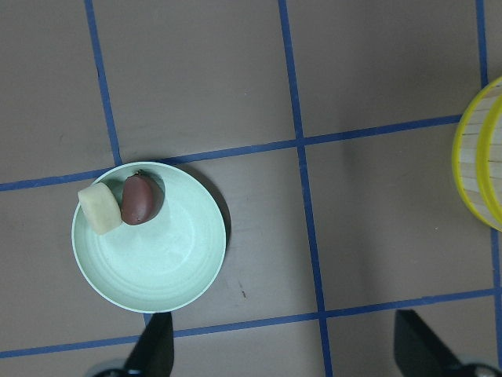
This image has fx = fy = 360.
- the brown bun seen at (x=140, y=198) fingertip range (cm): 33
